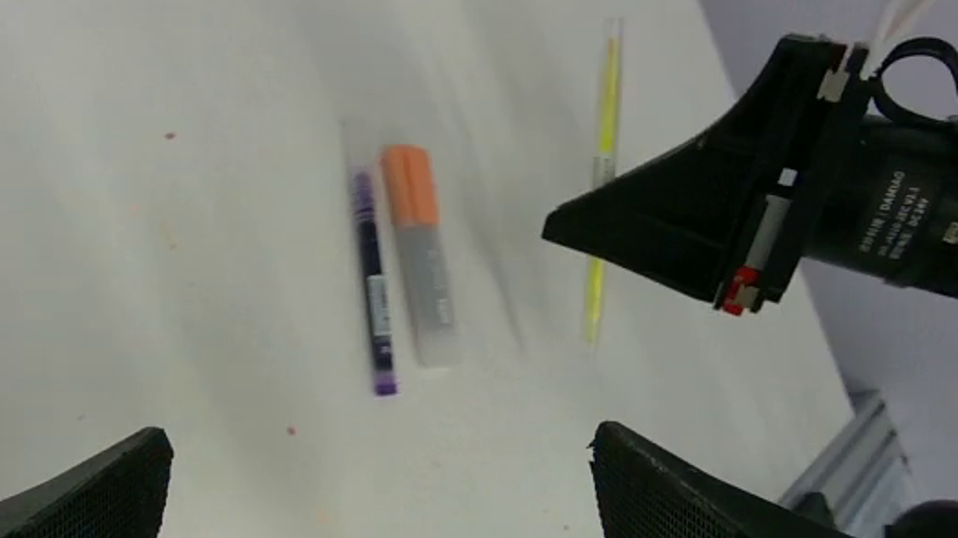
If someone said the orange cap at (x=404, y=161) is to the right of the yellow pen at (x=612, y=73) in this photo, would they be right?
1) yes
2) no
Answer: 2) no
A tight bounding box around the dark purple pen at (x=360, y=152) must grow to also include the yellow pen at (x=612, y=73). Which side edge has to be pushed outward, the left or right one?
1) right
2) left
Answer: 1) right
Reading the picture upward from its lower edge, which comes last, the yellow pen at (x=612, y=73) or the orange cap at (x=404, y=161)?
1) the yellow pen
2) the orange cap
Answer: 1) the yellow pen
